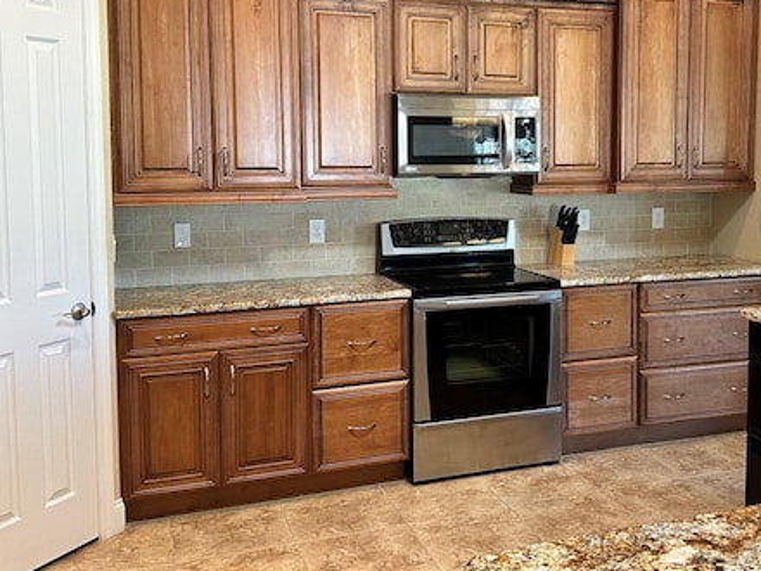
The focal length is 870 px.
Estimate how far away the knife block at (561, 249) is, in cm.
460.5
